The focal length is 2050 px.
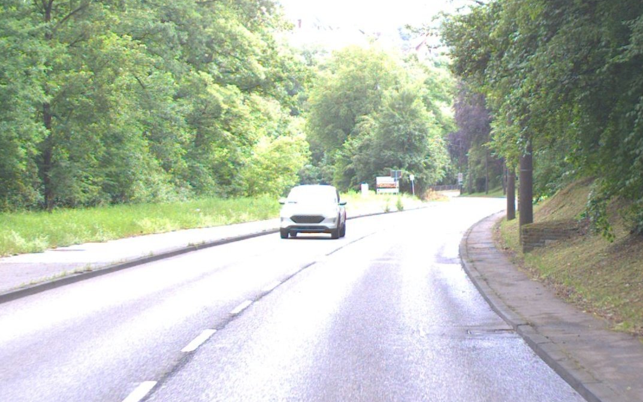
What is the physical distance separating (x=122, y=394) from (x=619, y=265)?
1699 centimetres

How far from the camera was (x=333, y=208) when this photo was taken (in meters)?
64.4

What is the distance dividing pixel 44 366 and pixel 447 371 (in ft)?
11.3

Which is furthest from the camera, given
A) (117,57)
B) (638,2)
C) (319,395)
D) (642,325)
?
(117,57)

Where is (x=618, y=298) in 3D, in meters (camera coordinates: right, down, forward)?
(3.69, 1.20, 25.44)

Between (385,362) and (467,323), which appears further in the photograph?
(467,323)

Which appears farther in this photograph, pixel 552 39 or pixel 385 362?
pixel 552 39

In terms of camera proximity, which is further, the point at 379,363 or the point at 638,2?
the point at 638,2

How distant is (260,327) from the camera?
23056 millimetres

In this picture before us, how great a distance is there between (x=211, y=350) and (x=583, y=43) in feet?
35.0

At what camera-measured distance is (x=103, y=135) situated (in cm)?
7468

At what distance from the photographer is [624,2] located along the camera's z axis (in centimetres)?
2909

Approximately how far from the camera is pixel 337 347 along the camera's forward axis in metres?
20.1

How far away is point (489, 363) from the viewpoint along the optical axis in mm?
18094

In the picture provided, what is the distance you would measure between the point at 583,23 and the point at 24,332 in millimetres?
11713

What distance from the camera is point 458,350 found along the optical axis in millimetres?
19621

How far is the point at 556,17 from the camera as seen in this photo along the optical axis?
102ft

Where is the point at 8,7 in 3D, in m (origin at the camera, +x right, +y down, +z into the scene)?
(-9.21, -5.66, 60.72)

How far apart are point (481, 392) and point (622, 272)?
1438 centimetres

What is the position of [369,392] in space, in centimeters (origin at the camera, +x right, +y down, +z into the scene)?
(37, 145, 1566)

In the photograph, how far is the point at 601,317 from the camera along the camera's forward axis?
2317cm

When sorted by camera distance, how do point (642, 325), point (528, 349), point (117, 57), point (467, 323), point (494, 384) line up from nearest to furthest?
point (494, 384)
point (528, 349)
point (642, 325)
point (467, 323)
point (117, 57)

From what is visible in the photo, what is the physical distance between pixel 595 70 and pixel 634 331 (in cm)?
964
